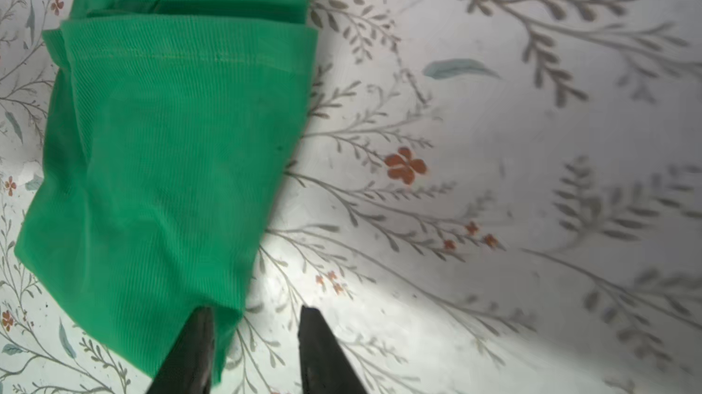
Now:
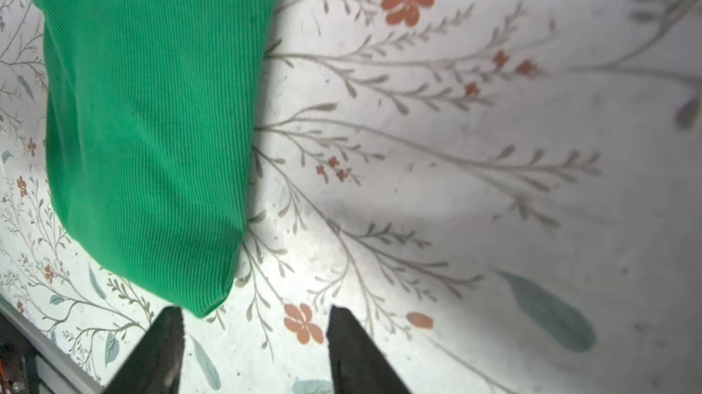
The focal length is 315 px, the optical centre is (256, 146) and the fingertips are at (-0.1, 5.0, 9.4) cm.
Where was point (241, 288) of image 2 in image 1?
[229, 371]
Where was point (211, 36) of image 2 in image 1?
[240, 151]
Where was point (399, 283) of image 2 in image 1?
[377, 389]
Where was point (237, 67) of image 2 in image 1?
[259, 182]
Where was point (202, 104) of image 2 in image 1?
[222, 205]
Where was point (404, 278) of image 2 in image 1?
[382, 385]
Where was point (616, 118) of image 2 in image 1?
[547, 292]
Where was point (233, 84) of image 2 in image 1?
[253, 195]
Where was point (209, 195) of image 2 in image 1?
[214, 282]
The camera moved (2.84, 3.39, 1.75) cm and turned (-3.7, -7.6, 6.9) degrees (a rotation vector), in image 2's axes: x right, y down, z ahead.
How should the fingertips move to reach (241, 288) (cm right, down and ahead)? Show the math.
Same point in image 1: (229, 371)
Lens distortion: small
Without the rotation = (229, 371) rotated by (3.7, 7.6, -6.9) degrees = (296, 341)
Parallax in x = 296 - 241 = 55 px
Pixels from centre = 296 - 256 = 40 px
Depth = (focal length * move right - pixels from centre * move ahead) / parallax = (315 * 2.84 - 40 * 1.75) / 55 = (894.6 - 70) / 55 = 824.6 / 55 = 15.0 cm
Right of the camera ≈ -0.7 cm
Down from the camera ≈ 6.3 cm
Offset = (right, down, depth) - fingertips = (-0.7, 6.3, 15.0) - (-0.1, 5.0, 9.4) = (-0.6, 1.3, 5.6) cm
Is that point where the fingertips would close? no
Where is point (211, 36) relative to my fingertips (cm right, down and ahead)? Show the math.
Same point in image 1: (240, 151)
Lens distortion: small, but non-square pixels can throw off triangulation
Depth by eye ≈ 12.2 cm
Right of the camera ≈ -1.8 cm
Down from the camera ≈ -4.0 cm
Offset = (right, down, depth) - fingertips = (-1.8, -4.0, 12.2) - (-0.1, 5.0, 9.4) = (-1.7, -9.0, 2.8) cm
Is that point where the fingertips would close? no
